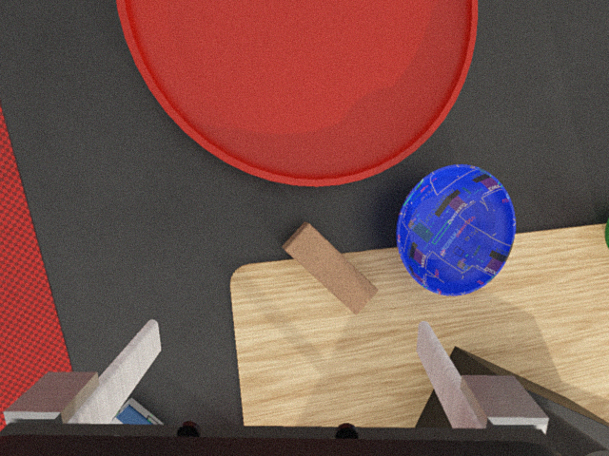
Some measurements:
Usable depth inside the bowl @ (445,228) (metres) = 0.025
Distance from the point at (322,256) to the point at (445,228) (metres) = 0.102
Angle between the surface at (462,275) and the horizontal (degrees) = 50
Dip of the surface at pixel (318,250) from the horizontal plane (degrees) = 0
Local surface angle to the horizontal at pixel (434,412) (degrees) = 90
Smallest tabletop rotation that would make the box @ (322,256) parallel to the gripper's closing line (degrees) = 44
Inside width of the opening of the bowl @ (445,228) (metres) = 0.088
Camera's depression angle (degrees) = 77
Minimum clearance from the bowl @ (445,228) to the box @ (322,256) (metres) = 0.025
